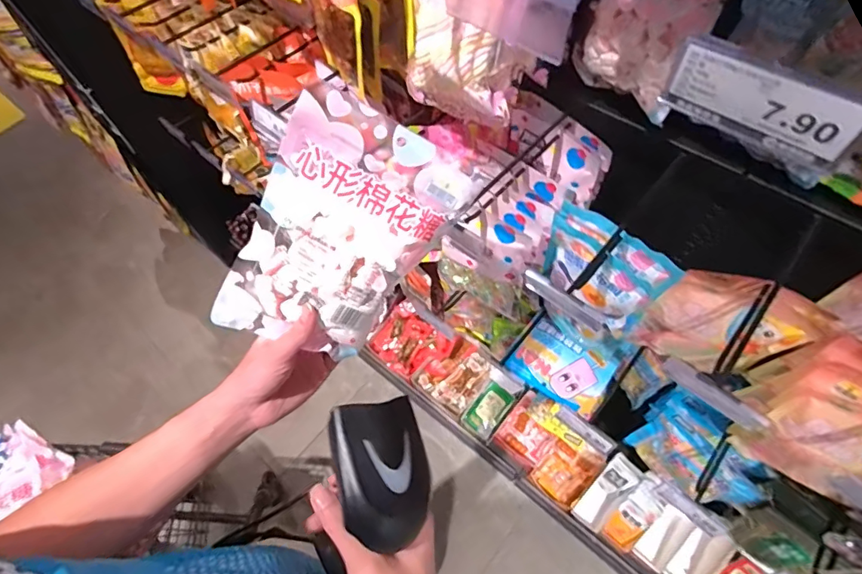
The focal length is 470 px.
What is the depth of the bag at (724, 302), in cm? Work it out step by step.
Endpoints: (649, 305), (838, 330)
Actual span ≈ 25.8 cm
Apparent span = √((838 - 649)² + (330 - 305)²) = 191 px
Distance from the camera = focal length · actual span / apparent span = 470 · 25.8 / 191 = 63.5 cm
